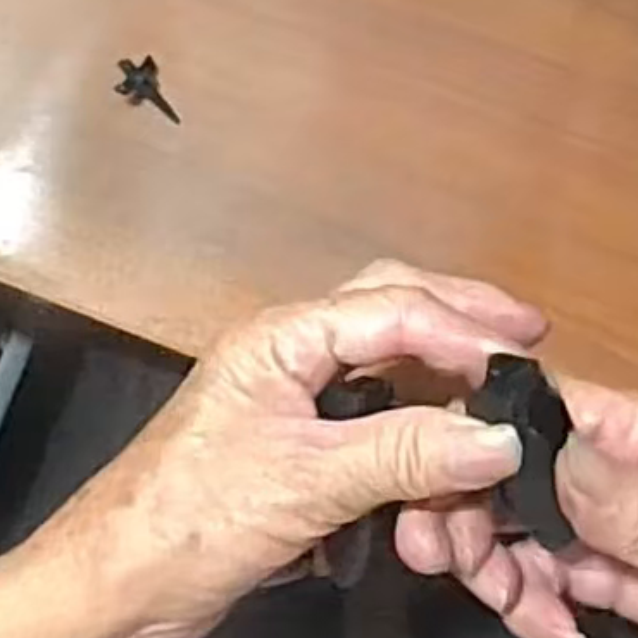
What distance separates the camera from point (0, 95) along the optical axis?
394 millimetres

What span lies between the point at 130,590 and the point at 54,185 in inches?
6.99

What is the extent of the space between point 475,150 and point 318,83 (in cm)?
6.4

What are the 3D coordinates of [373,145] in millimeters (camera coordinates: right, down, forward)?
(20, -65, 411)

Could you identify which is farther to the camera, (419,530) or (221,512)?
(419,530)

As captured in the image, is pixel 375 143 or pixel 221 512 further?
pixel 375 143

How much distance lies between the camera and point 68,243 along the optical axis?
1.280 feet

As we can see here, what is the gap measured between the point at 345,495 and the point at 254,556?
1.03 inches

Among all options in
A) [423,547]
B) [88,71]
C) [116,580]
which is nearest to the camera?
[116,580]

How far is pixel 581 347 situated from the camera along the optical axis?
418 mm

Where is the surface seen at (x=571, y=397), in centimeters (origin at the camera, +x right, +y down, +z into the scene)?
(6.6, 2.0, 29.1)

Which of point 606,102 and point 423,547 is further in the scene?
point 606,102

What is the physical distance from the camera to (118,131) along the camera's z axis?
1.302 feet

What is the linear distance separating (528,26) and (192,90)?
13.3 centimetres

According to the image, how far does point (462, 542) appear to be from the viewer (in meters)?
0.305

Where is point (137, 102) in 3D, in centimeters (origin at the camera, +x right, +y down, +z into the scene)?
(-6.6, -7.9, 39.7)

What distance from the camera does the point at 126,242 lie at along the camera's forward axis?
39.4cm

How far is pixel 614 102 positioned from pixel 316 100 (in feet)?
0.377

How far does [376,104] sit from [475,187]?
0.048 meters

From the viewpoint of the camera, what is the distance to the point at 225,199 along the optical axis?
15.84 inches

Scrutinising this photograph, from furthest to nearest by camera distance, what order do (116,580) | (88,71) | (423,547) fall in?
(88,71) > (423,547) > (116,580)

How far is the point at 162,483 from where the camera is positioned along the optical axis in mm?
267

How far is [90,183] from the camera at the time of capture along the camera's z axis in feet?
1.294
